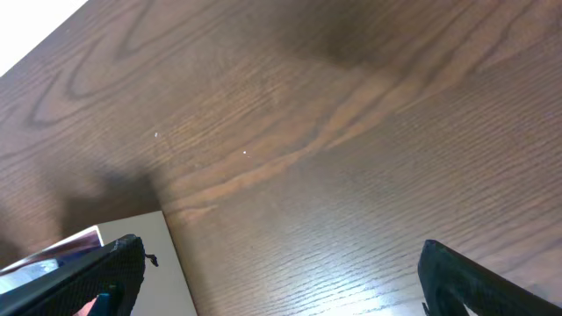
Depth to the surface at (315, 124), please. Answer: It's 30.0 centimeters away.
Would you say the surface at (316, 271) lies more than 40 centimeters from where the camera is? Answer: Nope
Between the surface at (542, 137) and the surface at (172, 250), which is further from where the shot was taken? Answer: The surface at (172, 250) is the more distant one.
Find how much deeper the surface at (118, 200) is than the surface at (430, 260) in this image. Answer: 29.0 centimeters, approximately.
